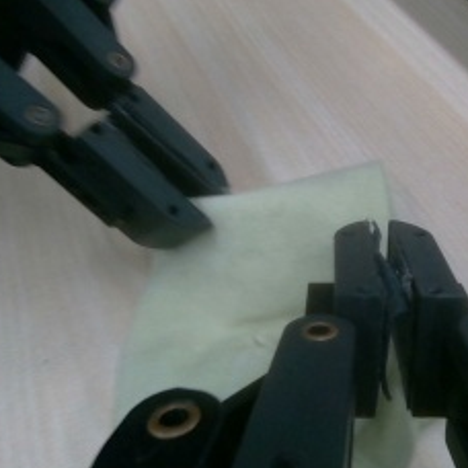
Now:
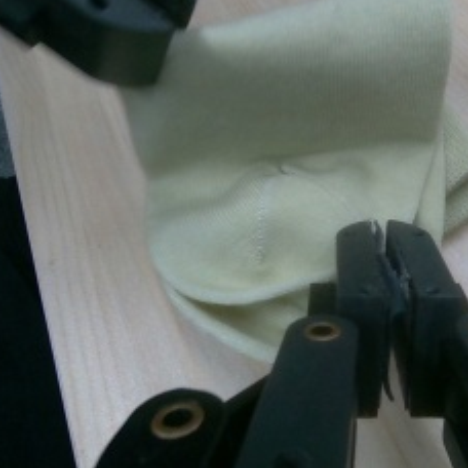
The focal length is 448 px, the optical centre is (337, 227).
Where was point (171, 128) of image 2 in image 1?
moved
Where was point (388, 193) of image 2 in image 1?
hidden
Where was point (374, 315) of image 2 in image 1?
on the gripper
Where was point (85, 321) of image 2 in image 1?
[23, 447]
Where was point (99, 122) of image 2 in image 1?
[56, 222]
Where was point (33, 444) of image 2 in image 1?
out of view
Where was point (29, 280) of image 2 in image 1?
out of view
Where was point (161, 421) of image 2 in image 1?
on the gripper
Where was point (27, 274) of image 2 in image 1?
out of view
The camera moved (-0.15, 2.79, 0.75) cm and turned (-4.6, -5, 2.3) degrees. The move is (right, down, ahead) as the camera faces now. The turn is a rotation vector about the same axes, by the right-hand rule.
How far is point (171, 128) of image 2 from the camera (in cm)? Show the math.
Same point in image 1: it moved, so can't triangulate
Depth by eye ≈ 10.4 cm
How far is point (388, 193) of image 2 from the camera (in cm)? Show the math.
Same point in image 1: hidden, so can't triangulate
Depth by eye ≈ 10.2 cm
